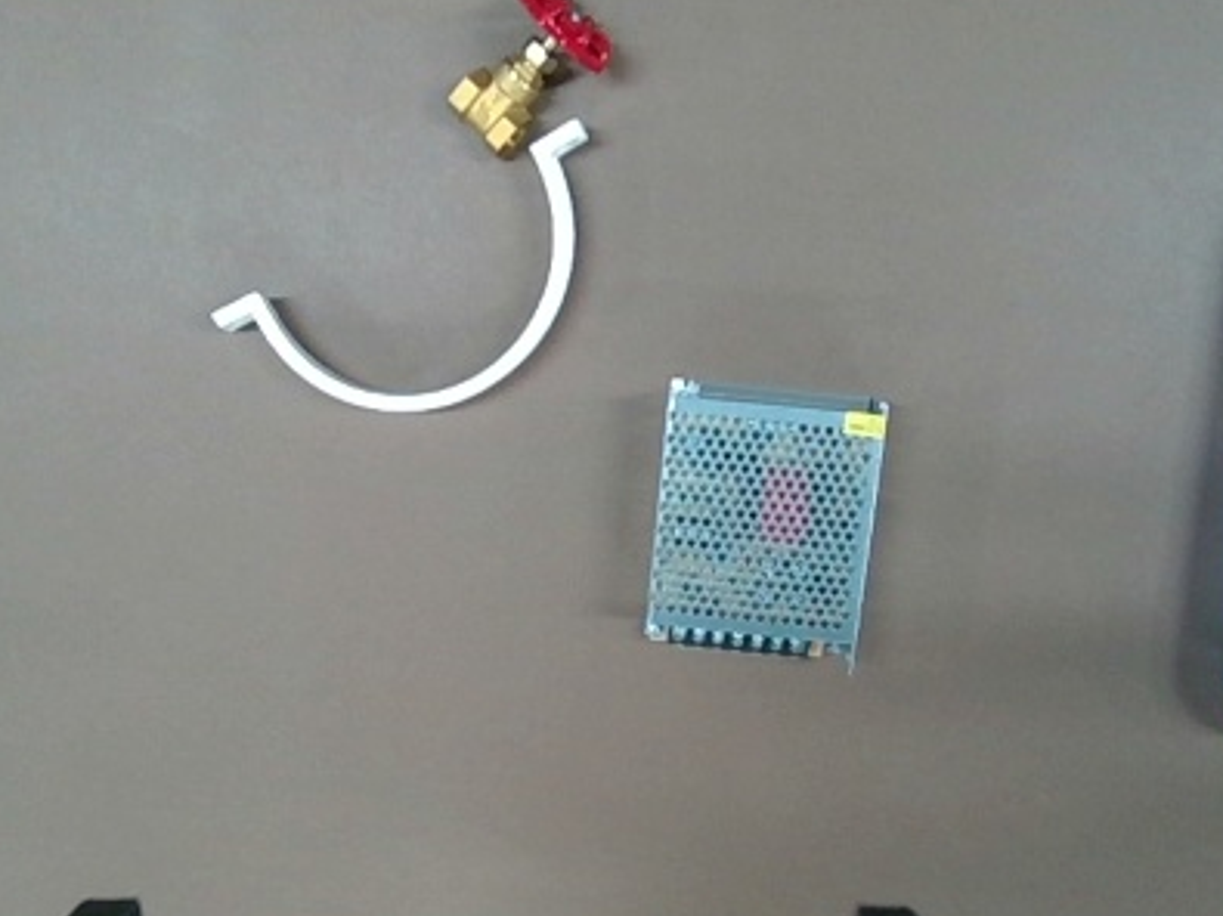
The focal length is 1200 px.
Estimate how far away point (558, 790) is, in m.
0.626
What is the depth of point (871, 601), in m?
0.598
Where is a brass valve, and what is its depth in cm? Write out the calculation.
Position in the image: (496, 100)
Edges: (469, 121), (576, 14)
Apparent size = sqrt((576 - 469)^2 + (121 - 14)^2) = 151 px
Actual size ≈ 6.8 cm
Distance from the camera = focal length * actual size / apparent size = 1200 * 6.8 / 151 = 54.0 cm
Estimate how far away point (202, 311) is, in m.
0.598
